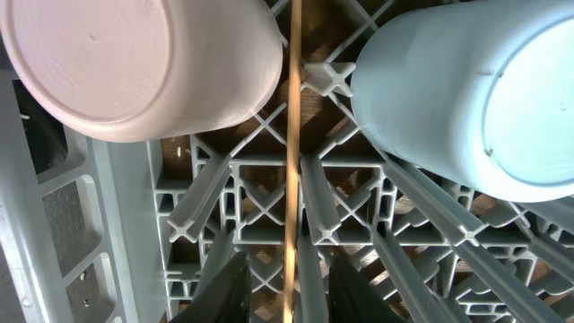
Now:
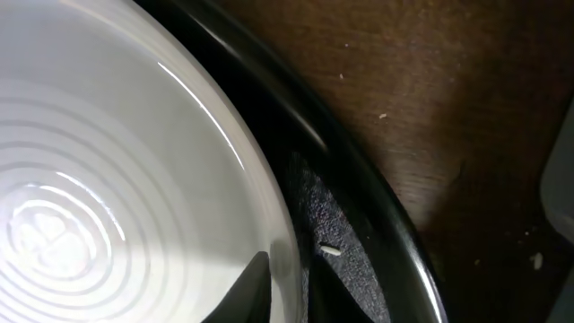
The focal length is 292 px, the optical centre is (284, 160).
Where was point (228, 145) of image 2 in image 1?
out of view
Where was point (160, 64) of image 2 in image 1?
out of view
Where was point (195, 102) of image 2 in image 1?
out of view
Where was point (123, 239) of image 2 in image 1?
out of view
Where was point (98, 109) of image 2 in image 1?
out of view
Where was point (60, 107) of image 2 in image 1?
out of view
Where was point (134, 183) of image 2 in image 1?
out of view
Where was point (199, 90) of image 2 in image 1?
out of view
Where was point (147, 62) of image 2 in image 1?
out of view
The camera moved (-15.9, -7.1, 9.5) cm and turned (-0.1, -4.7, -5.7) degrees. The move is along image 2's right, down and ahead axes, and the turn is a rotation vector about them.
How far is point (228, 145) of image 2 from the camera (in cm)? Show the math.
Match in image 1: out of view, so can't triangulate
Depth ≈ 9.2 cm
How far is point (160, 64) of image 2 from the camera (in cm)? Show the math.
Match in image 1: out of view, so can't triangulate
Depth ≈ 8.8 cm
